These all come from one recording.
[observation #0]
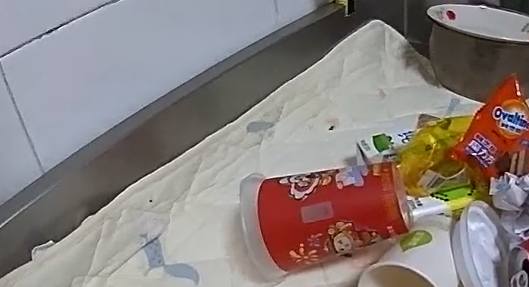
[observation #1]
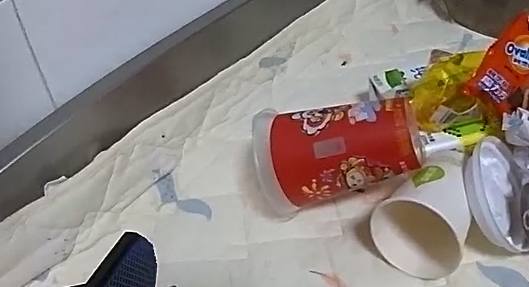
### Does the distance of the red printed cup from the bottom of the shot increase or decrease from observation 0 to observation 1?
Increase.

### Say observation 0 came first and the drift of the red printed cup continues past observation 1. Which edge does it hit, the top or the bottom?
The top.

